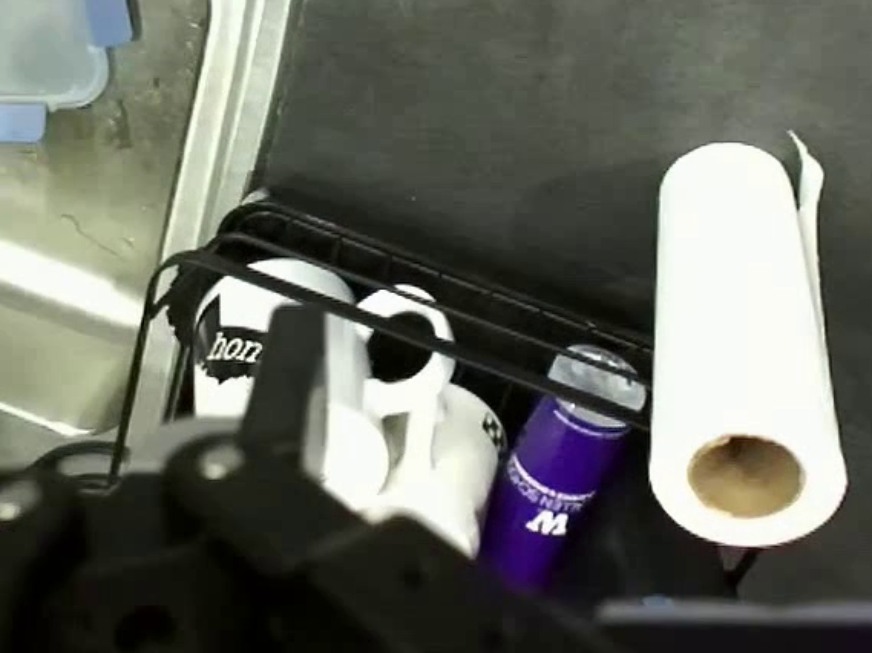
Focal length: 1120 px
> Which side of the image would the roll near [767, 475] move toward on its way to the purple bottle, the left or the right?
Left
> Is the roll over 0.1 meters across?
No
